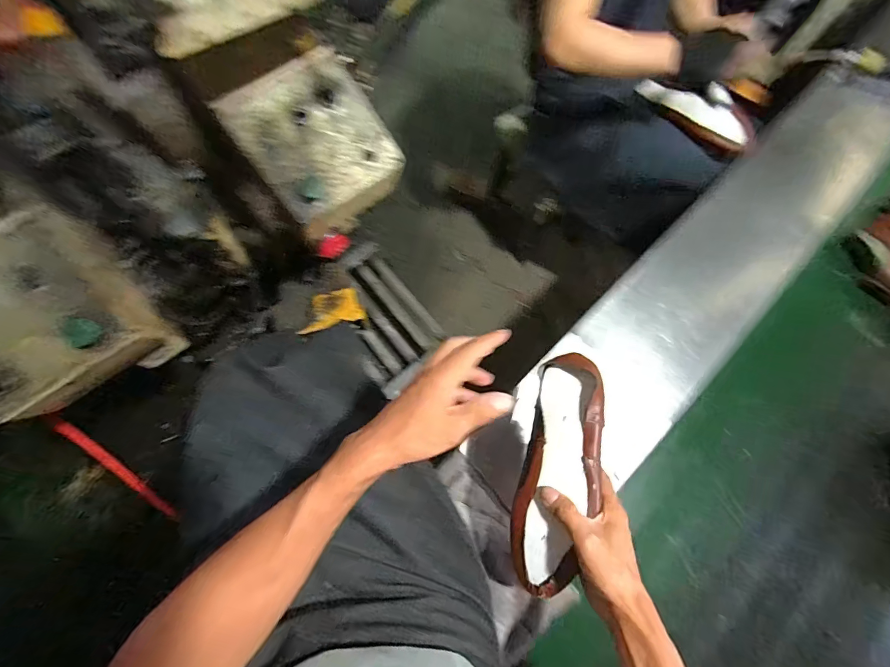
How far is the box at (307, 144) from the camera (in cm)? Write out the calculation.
Edge pixels: (248, 83), (353, 226)
Real span ≈ 34.1 cm
Span in the image = √((353 - 248)² + (226 - 83)²) = 177 px
Focal length ≈ 390 px
Depth = focal length · real span / span in the image = 390 · 34.1 / 177 = 75.1 cm
